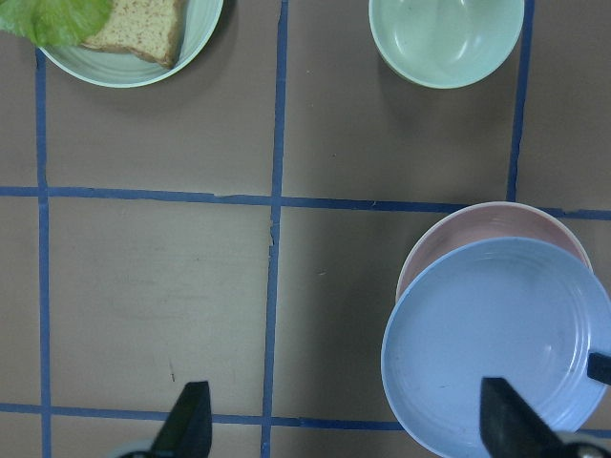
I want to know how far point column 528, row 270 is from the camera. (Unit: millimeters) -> Roughly 401 mm from the viewpoint.
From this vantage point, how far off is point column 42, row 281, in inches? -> It's about 18.5 in away.
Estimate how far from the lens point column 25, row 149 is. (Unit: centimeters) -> The camera is 45.4 cm from point column 25, row 149.
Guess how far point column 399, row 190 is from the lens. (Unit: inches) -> I'd say 18.0 in.
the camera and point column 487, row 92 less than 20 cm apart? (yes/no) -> no
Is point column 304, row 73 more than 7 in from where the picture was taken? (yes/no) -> yes
